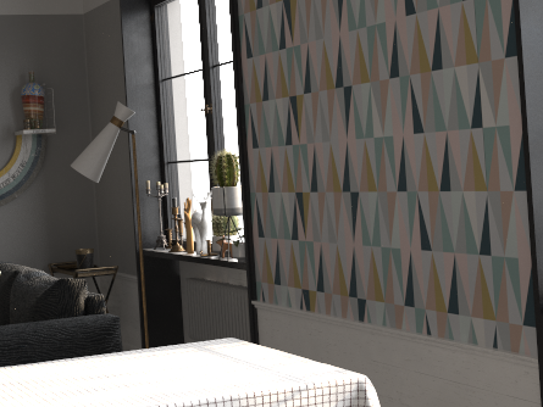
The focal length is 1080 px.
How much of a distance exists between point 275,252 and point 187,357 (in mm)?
2545

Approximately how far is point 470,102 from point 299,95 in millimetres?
1336

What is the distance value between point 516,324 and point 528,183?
0.55m

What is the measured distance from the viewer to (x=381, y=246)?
4883 millimetres

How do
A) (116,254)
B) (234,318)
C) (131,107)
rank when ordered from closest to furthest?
(234,318) < (131,107) < (116,254)

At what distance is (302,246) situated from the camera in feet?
18.1

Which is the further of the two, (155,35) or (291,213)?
(155,35)

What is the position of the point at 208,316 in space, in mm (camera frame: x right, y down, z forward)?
(-418, 737, 7095)

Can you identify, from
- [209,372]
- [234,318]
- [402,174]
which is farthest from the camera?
[234,318]

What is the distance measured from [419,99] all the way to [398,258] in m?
0.71

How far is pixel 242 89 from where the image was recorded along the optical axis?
5.98 meters

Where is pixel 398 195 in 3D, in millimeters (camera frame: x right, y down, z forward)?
(539, -36, 4731)

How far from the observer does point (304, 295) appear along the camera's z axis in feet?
18.2

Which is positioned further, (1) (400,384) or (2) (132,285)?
(2) (132,285)

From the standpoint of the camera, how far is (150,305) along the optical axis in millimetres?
7641

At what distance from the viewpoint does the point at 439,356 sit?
179 inches

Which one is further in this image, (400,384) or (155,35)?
(155,35)

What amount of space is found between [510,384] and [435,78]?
1.23m

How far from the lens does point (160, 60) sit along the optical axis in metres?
7.59

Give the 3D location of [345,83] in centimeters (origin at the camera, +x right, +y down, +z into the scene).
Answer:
(34, -56, 503)

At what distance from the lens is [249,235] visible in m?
6.00

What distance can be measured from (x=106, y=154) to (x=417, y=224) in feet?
5.23

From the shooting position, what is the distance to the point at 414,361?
472 cm
